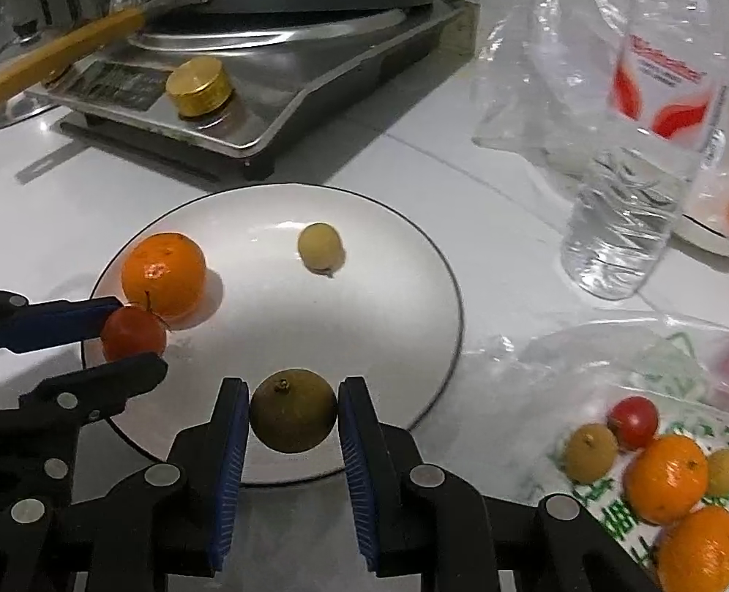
Between the brown fruit at x=293, y=410 and the bottle at x=657, y=115, the one that comes first in depth is the brown fruit.
The estimated depth of point x=465, y=118 from the camera is 399 mm.
In this photo, of point x=485, y=145 and point x=91, y=519, the one closer to the camera is point x=91, y=519.
